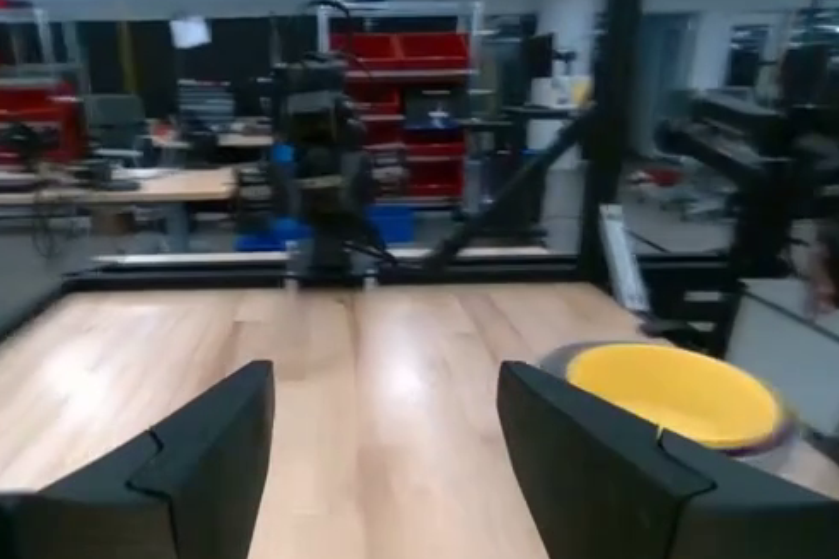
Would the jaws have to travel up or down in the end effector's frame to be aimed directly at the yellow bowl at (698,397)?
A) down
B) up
A) down

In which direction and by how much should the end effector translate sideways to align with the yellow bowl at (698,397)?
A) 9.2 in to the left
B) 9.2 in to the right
B) 9.2 in to the right

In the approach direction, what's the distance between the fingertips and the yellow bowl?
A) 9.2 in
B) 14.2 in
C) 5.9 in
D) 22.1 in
A) 9.2 in

